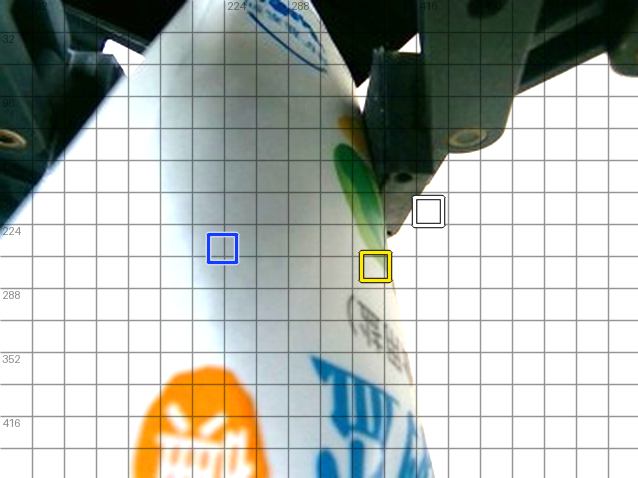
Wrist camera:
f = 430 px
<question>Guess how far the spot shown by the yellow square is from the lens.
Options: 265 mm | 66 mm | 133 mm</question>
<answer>66 mm</answer>
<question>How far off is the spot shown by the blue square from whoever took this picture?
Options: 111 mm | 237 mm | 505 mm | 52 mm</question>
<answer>52 mm</answer>
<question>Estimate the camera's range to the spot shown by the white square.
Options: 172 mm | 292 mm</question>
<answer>292 mm</answer>
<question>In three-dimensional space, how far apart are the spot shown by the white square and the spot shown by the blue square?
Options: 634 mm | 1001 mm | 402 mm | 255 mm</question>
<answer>255 mm</answer>
